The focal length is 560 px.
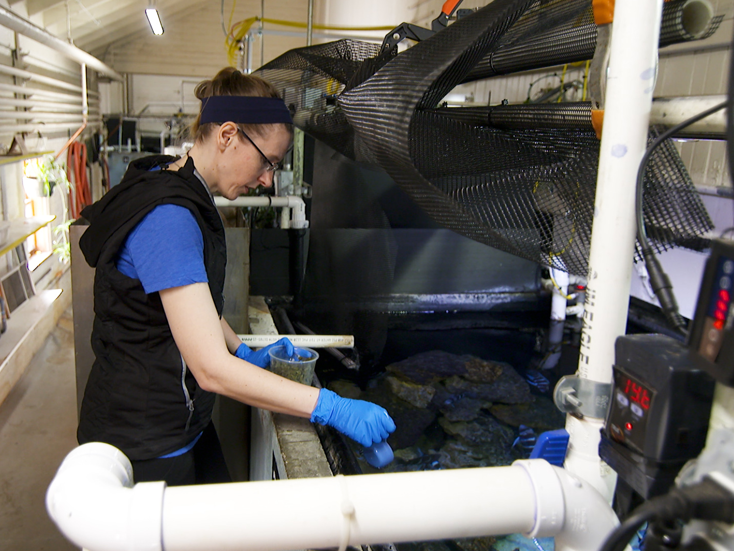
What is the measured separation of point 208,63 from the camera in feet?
32.5

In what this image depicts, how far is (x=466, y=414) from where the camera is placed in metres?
2.91

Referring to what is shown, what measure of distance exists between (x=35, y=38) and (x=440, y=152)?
12.7ft

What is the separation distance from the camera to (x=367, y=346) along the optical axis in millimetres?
3636

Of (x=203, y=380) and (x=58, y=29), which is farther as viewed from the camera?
(x=58, y=29)

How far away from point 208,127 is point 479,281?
3195 millimetres

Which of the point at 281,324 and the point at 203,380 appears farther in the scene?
the point at 281,324

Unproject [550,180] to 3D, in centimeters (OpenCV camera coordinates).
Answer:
(39, -20, 122)

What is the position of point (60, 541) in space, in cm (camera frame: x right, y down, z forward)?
(-143, 124, 252)

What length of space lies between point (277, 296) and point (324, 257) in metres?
0.40

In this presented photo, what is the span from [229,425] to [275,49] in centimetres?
878

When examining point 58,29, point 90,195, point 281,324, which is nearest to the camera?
point 281,324

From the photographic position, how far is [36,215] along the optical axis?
17.5ft

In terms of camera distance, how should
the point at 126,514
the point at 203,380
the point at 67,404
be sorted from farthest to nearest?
the point at 67,404 → the point at 203,380 → the point at 126,514

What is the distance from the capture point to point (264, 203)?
10.4ft

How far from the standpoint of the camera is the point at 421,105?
1171 mm

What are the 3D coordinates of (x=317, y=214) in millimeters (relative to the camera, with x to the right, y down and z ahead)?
(-335, -406, 3716)

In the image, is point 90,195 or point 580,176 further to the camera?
point 90,195

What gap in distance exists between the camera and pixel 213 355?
1.11m

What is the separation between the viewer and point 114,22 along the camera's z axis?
7138 millimetres

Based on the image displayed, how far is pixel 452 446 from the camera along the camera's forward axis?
264cm

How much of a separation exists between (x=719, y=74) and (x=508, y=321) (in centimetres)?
202

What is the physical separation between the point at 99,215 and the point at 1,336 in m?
2.90
